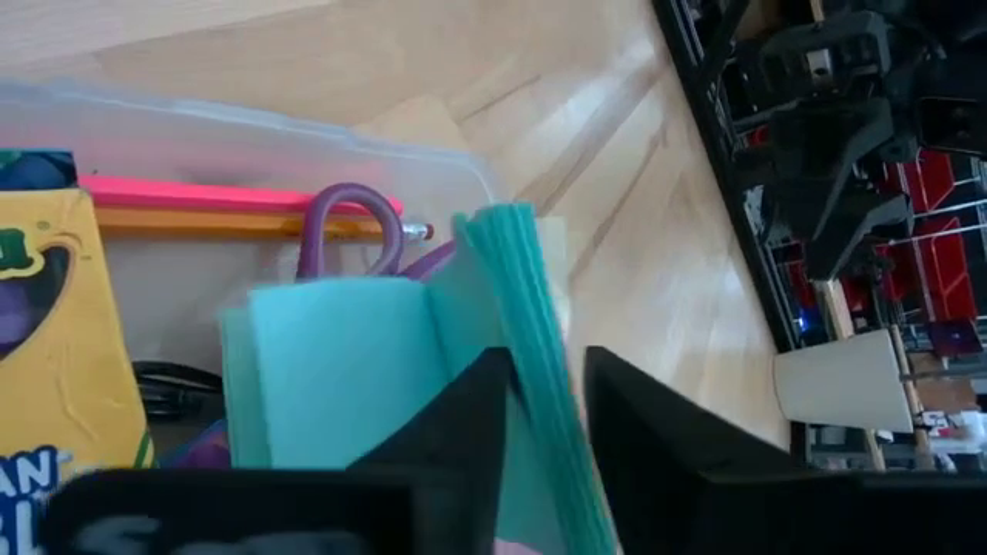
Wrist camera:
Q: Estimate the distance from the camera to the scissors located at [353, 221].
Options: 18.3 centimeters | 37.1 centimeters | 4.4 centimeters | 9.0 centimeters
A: 18.3 centimeters
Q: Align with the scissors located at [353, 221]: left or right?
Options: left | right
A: left
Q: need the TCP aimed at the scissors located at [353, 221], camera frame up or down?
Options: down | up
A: up
